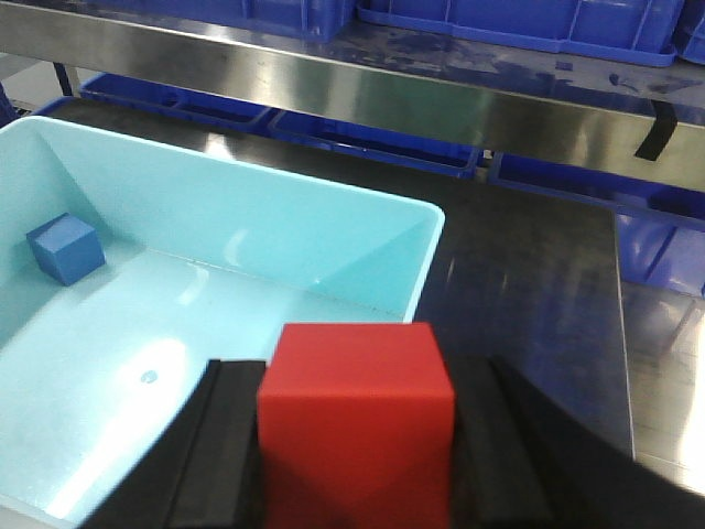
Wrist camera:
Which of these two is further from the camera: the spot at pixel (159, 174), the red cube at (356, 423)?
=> the spot at pixel (159, 174)
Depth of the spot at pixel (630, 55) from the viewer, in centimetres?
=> 59.4 centimetres
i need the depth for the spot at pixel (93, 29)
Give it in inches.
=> 22.1 inches
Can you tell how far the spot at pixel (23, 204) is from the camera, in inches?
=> 16.1 inches
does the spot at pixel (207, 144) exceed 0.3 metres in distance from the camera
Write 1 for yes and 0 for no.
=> 1
